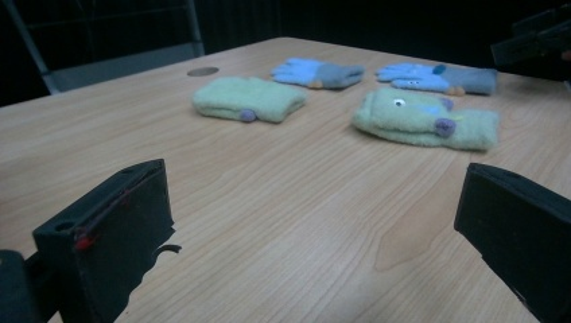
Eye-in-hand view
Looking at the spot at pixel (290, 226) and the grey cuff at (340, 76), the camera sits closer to the spot at pixel (290, 226).
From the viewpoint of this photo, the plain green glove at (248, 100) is 30.4 cm away.
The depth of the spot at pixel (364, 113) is 25.6 cm.
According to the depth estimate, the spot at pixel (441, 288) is 13.9 cm from the camera.
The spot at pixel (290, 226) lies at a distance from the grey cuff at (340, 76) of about 23.0 cm.
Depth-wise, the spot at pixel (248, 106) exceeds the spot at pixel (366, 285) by 15.4 cm.
